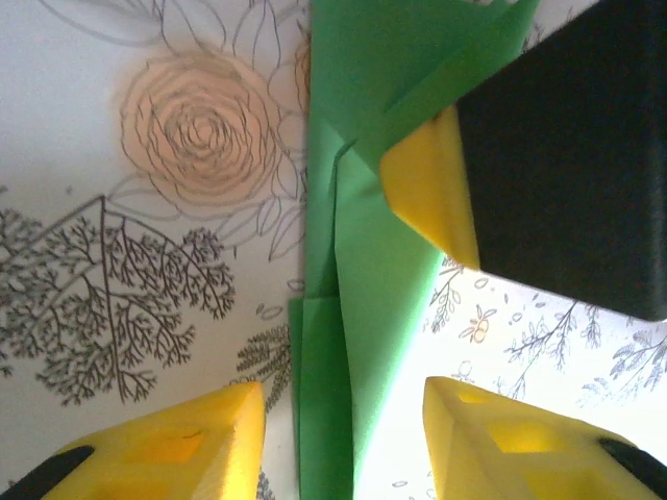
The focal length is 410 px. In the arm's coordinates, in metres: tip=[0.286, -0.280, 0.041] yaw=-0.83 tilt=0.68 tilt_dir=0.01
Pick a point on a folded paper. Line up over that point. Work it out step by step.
Folded paper: pixel (349, 313)
Spot straight below the gripper: (305, 375)
Error right in the image: about 0.014 m
Error up in the image: about 0.017 m
Image right, in the arm's axes = (cos(yaw), sin(yaw)) = (cos(-0.83), sin(-0.83)) = (0.675, -0.738)
Image up, in the arm's axes = (-sin(yaw), cos(yaw)) = (0.738, 0.675)
Move = error right * image right + error up * image up = 0.014 * (0.675, -0.738) + 0.017 * (0.738, 0.675) = (0.022, 0.001) m
Target = tip + move = (0.286, -0.280) + (0.022, 0.001) = (0.308, -0.279) m
Length of the move = sqrt(0.022^2 + 0.001^2) = 0.022 m
Lined up before moving (within 0.02 m)? 0.022 >= 0.02, so no
